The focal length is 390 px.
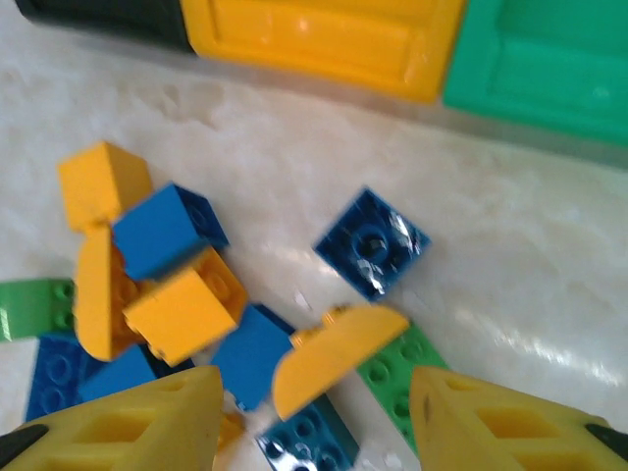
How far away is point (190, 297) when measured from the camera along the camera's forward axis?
0.535 ft

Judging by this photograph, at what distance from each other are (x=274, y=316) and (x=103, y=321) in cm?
8.0

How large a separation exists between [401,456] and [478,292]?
3.14 inches

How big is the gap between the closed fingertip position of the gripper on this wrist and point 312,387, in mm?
62

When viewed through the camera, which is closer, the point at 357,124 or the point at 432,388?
the point at 432,388

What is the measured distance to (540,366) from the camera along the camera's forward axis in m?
0.160

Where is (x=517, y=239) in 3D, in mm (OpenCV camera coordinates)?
(89, 0, 168)

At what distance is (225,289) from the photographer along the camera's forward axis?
18.2 cm

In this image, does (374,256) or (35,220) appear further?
(35,220)

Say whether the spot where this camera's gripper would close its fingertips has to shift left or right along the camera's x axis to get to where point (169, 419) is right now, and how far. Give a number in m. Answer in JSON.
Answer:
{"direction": "left", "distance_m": 0.025}

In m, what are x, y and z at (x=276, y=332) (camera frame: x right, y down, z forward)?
(-0.017, 0.042, 0.175)

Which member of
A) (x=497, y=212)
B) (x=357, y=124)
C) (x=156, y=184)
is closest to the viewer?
(x=497, y=212)

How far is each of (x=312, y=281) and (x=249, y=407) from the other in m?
0.064

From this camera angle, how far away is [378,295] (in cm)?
14.2

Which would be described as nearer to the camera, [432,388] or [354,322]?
[432,388]

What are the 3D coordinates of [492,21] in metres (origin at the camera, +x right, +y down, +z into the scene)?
(0.061, -0.074, 0.130)

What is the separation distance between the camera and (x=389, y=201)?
18.5 centimetres

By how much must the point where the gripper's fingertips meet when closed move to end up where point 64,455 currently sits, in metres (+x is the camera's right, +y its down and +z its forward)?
(-0.038, -0.003, -0.036)

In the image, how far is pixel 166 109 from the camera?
0.225 m

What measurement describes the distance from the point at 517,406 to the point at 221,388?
65mm

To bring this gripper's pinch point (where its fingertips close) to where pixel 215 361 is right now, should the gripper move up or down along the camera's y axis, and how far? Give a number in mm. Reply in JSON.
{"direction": "down", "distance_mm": 22}

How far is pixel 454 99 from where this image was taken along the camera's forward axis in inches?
5.93

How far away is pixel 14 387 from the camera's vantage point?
226mm

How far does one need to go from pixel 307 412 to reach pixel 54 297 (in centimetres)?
15.5

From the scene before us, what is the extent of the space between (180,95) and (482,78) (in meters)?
0.164

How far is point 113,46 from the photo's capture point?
0.793ft

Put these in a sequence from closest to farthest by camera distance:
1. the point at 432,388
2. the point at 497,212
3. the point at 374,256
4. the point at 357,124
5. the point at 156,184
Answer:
1. the point at 432,388
2. the point at 374,256
3. the point at 497,212
4. the point at 357,124
5. the point at 156,184
